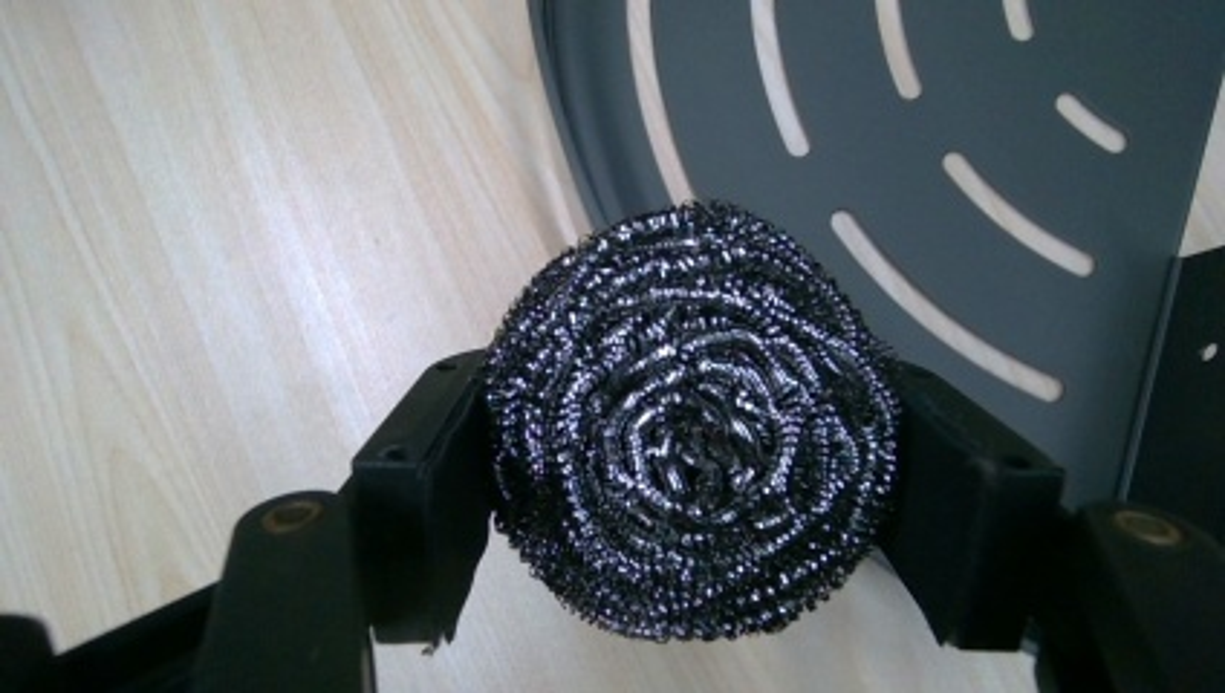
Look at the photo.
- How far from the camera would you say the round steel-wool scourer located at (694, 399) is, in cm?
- Roughly 6.9 cm from the viewpoint.
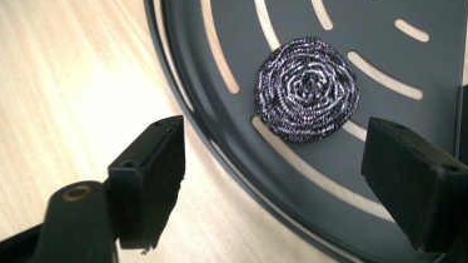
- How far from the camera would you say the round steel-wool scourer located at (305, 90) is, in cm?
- Roughly 14.8 cm from the viewpoint.
